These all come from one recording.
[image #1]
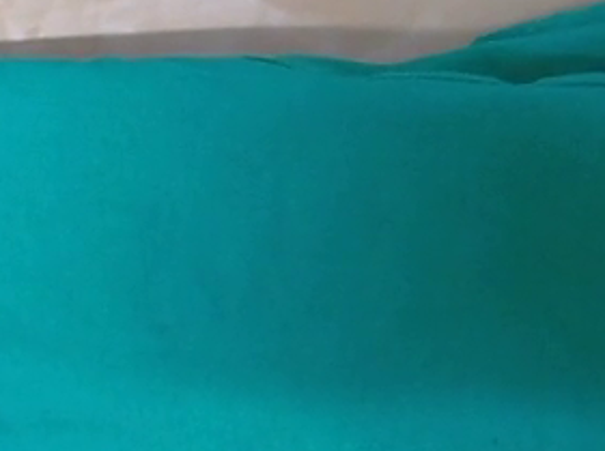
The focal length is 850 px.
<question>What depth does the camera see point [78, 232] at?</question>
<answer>Roughly 20.6 cm</answer>
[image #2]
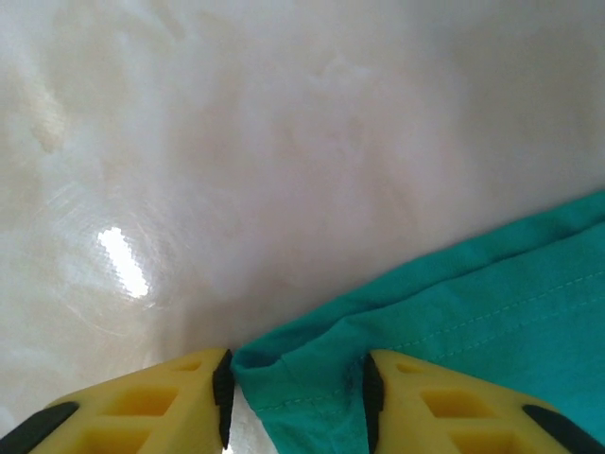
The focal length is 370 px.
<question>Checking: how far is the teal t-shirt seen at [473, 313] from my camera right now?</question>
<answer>Roughly 8.9 cm</answer>
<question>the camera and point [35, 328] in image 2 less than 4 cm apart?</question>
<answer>No</answer>
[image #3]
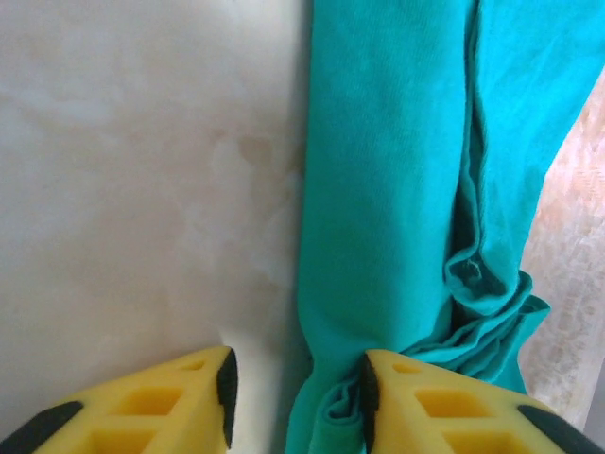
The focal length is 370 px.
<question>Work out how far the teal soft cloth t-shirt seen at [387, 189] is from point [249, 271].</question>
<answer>Roughly 4.2 cm</answer>
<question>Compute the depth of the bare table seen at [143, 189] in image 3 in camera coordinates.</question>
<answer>Roughly 7.6 cm</answer>
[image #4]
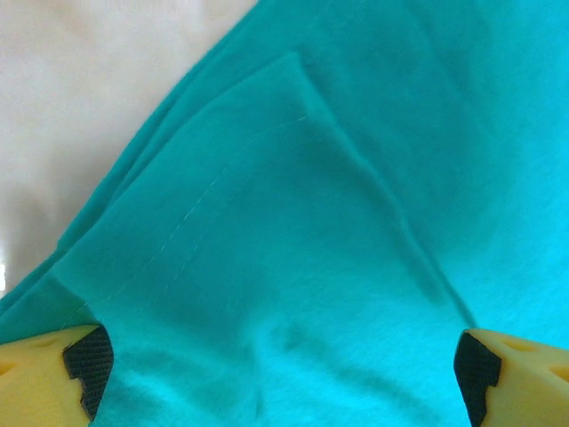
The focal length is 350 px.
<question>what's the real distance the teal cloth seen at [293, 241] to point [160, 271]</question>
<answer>Roughly 3.9 cm</answer>
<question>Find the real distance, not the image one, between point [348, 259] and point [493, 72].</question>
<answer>Roughly 7.5 cm</answer>
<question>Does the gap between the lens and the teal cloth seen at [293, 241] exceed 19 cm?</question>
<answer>No</answer>
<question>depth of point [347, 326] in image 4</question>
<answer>Roughly 11.6 cm</answer>
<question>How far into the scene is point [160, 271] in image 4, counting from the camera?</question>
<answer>Roughly 9.6 cm</answer>
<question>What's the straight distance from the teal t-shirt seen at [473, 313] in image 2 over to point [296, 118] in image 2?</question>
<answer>Roughly 6.3 cm</answer>
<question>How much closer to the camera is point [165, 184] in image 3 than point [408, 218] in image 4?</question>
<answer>3.5 cm</answer>
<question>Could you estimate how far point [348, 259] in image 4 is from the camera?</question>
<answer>Roughly 11.1 cm</answer>
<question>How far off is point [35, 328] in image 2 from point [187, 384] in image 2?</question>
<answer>Roughly 5.2 cm</answer>
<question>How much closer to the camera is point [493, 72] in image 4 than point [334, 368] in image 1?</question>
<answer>6.8 cm</answer>
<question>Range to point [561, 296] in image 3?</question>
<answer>Roughly 30.3 cm</answer>
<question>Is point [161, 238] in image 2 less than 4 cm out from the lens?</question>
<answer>No</answer>
